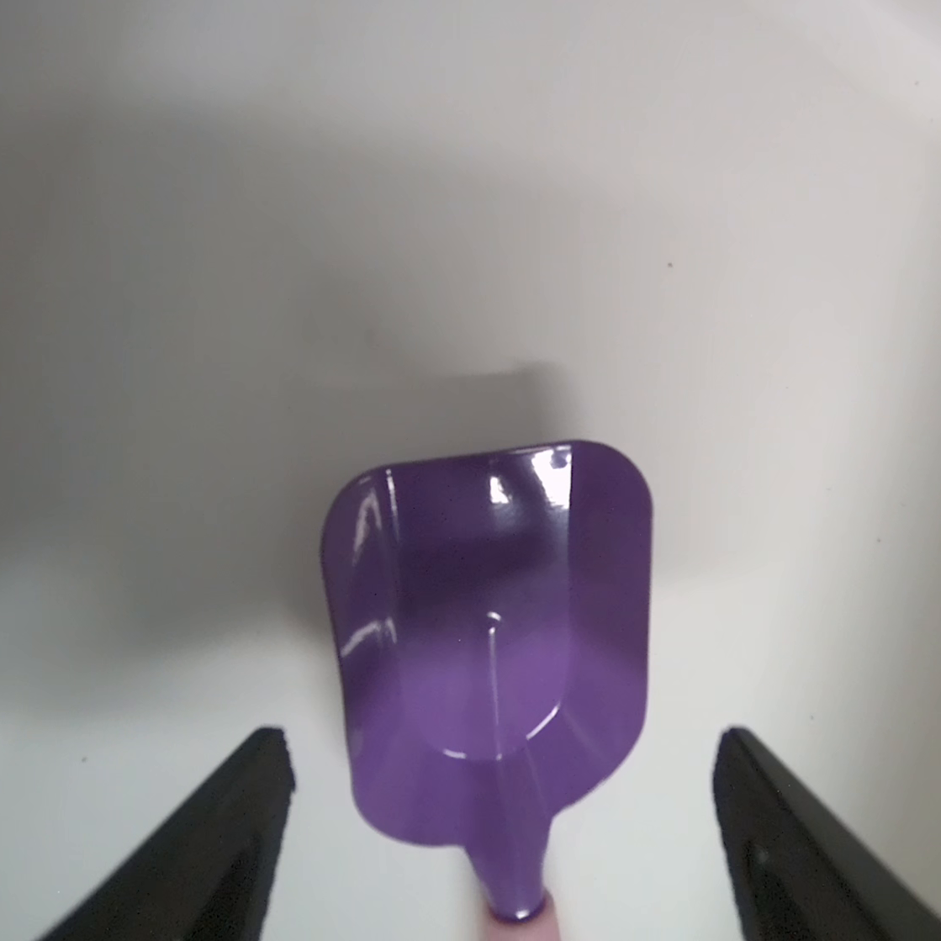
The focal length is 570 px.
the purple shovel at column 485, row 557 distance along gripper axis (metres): 0.04
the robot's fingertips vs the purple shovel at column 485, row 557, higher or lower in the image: lower
